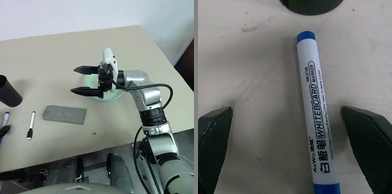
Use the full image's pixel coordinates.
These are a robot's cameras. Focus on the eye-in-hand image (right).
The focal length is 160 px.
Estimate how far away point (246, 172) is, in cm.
9.5
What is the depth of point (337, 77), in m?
0.115
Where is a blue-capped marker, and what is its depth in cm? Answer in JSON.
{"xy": [318, 117], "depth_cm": 9.4}
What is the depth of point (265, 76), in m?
0.120
